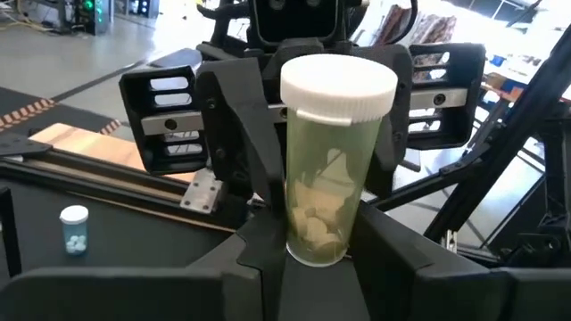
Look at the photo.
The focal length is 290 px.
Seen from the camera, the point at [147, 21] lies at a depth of 494 centimeters.
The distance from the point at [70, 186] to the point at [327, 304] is 43 centimeters.
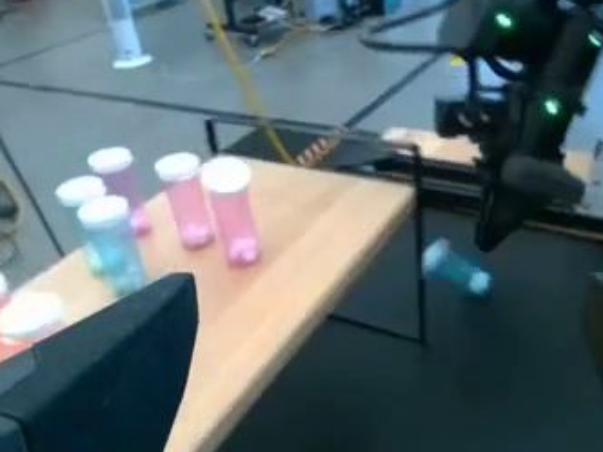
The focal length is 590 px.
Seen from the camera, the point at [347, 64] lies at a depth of 378 centimeters.
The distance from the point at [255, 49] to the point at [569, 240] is 402 centimeters.
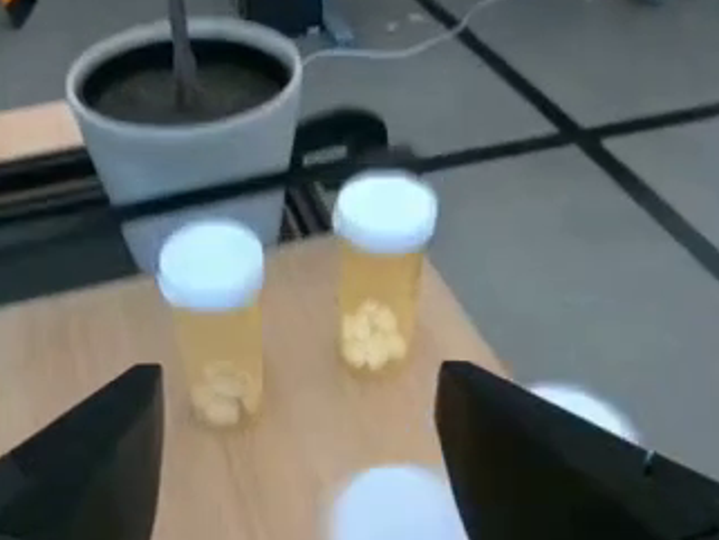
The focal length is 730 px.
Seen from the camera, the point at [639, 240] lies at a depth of 186 centimeters.
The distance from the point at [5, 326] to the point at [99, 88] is 21 centimeters.
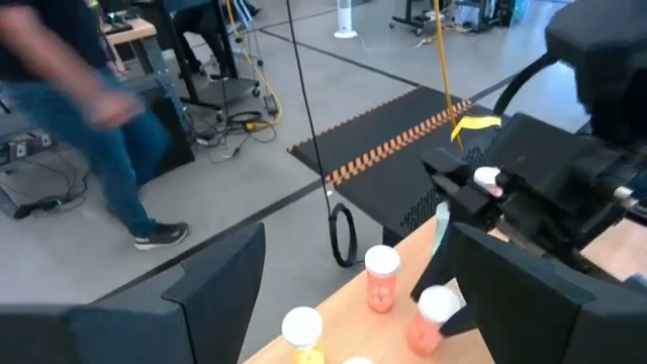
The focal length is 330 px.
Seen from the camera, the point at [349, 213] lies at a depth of 151 centimeters.
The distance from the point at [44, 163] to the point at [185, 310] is 316 centimeters.
